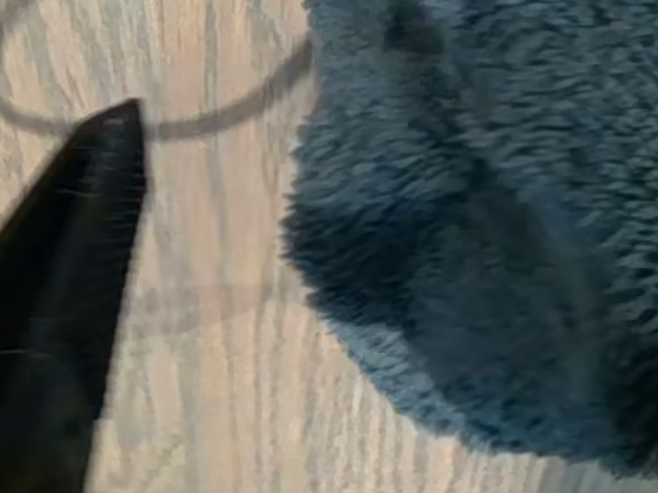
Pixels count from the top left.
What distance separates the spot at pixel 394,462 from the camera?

~12.1 inches

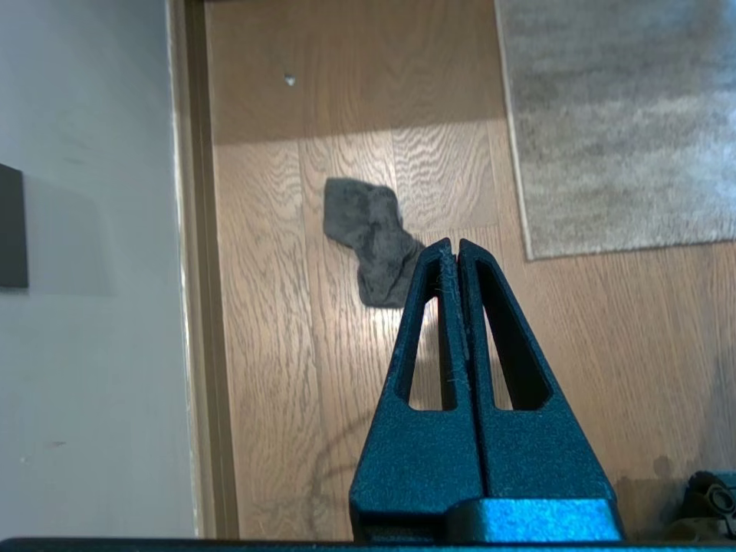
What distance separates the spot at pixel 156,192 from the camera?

~22.5 inches

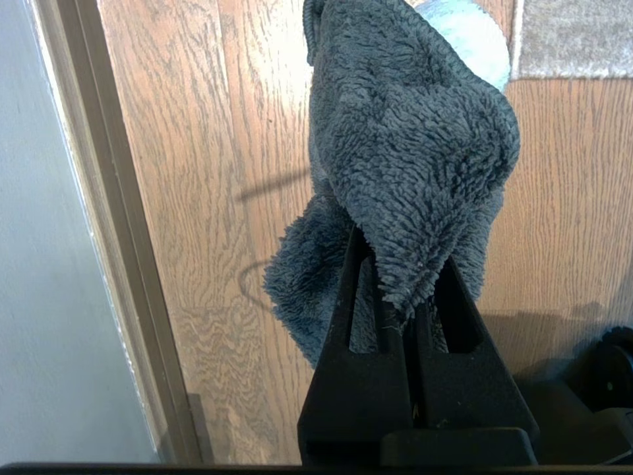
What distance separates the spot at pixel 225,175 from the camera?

~19.4 inches

